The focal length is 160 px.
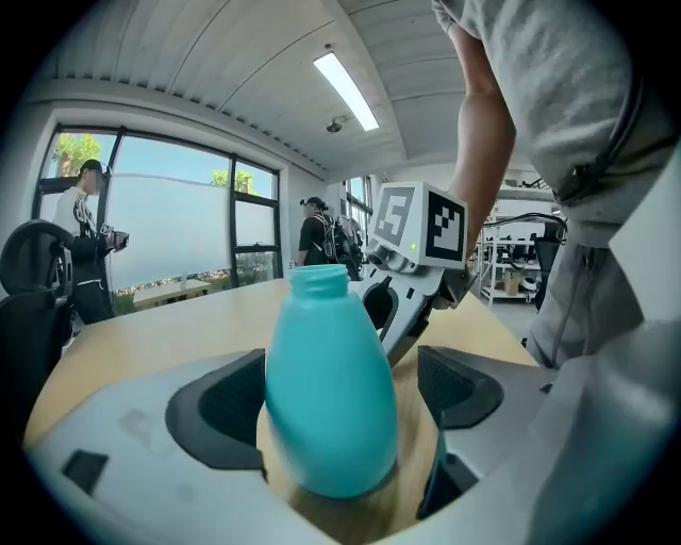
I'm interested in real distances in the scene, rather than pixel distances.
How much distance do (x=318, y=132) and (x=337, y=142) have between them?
425 millimetres

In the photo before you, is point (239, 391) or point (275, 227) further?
point (275, 227)

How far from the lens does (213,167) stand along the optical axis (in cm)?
172.3

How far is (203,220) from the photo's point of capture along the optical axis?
5.740ft

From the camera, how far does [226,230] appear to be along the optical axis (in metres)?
2.064

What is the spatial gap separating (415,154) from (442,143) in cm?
55.3

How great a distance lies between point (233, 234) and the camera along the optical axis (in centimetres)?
213.9

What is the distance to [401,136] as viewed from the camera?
208.6 centimetres

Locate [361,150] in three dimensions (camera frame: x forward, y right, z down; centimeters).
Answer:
(270.5, 34.9, -238.2)

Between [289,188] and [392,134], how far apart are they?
2069mm

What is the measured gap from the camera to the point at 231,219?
208.8 cm

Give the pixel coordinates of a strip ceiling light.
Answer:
[351, 91]

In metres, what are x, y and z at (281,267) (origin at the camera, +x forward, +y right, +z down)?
(3.058, -1.224, -0.084)

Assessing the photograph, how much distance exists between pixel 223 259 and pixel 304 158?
8.176ft

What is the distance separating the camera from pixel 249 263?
2.448m

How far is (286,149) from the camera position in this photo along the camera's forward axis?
7.945 feet

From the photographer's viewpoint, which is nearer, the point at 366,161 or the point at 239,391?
the point at 239,391

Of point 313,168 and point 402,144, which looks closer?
point 402,144
